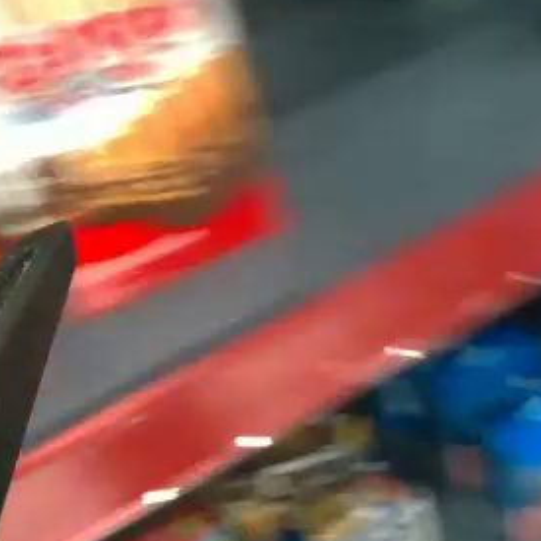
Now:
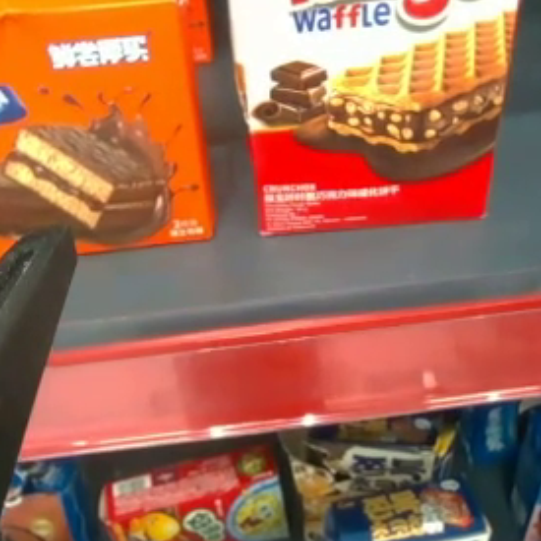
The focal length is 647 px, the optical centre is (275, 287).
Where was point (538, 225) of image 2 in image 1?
[335, 216]
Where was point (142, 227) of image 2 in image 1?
out of view
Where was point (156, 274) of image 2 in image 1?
out of view
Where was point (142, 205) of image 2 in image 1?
out of view
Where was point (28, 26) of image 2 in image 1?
out of view
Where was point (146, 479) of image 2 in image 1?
out of view
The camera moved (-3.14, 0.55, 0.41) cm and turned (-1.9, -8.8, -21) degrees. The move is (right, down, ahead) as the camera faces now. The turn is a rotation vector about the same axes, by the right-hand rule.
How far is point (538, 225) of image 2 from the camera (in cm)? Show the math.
In image 1: (335, 216)
Lens distortion: small
With the camera's turn undone = (335, 216) rotated by (1.9, 8.8, 21) degrees = (462, 238)
Disparity in x = 462 - 538 = -76 px
Pixels from centre = 462 - 275 = 187 px
Depth = (focal length * move right - pixels from centre * move ahead) / disparity = (647 * (-3.14) - 187 * 0.41) / (-76) = (-2031.58 - 76.67) / (-76) = -2108.25 / (-76) = 27.7 cm
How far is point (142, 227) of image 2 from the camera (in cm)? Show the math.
In image 1: out of view, so can't triangulate
Depth by eye ≈ 27.1 cm
